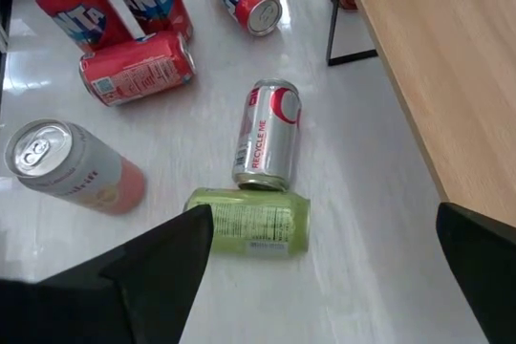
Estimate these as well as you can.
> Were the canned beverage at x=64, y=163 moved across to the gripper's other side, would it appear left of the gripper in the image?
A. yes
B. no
B.
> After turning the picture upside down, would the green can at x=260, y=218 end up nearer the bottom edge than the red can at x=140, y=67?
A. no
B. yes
A.
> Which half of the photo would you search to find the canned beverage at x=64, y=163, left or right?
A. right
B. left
B.
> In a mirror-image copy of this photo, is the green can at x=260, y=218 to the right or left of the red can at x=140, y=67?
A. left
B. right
A.
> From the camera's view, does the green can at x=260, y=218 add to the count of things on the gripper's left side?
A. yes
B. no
A.
